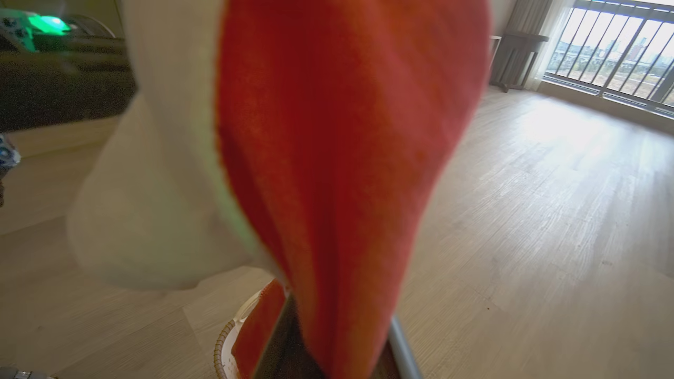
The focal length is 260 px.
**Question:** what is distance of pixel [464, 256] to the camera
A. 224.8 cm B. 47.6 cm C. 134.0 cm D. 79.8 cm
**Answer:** D

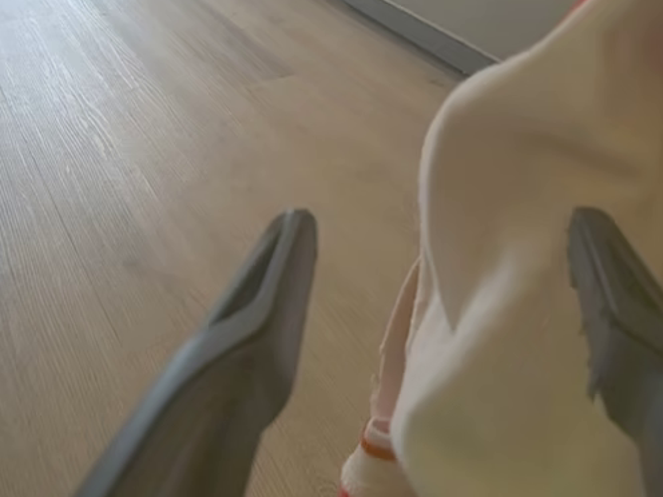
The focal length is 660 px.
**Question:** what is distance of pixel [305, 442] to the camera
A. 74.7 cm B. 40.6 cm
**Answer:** A

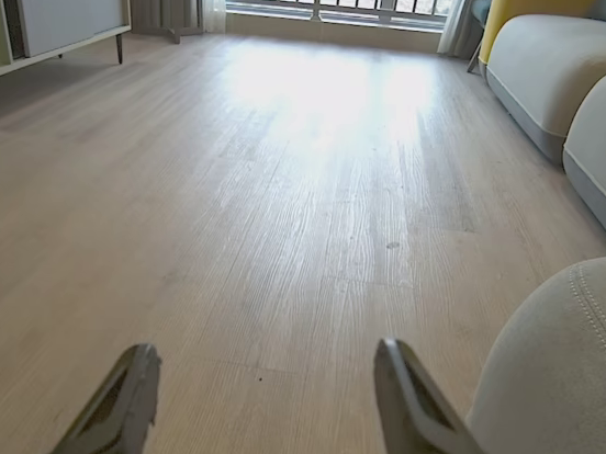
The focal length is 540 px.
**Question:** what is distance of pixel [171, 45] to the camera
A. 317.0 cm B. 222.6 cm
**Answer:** A

